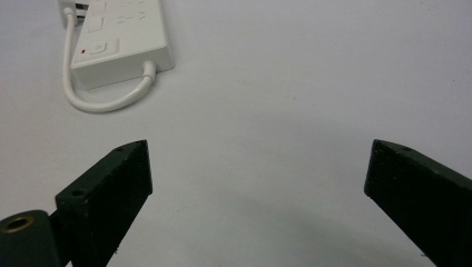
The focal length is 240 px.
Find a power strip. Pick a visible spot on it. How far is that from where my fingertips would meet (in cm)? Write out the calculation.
Where the fingertips would meet: pixel (254, 151), depth ≈ 11.2 cm
Power strip: pixel (124, 39), depth ≈ 22.8 cm
Forward = object depth - fingertip depth = 22.8 - 11.2 = 11.6 cm
Right of the fingertips ≈ -11.4 cm
Down from the fingertips ≈ -9.8 cm
Total distance = sqrt(forward^2 + right^2 + down^2) = sqrt(11.6^2 + (-11.4)^2 + (-9.8)^2) = 19.0 cm
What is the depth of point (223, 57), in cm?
23.7
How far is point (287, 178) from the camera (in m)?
0.146
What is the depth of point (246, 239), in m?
0.126
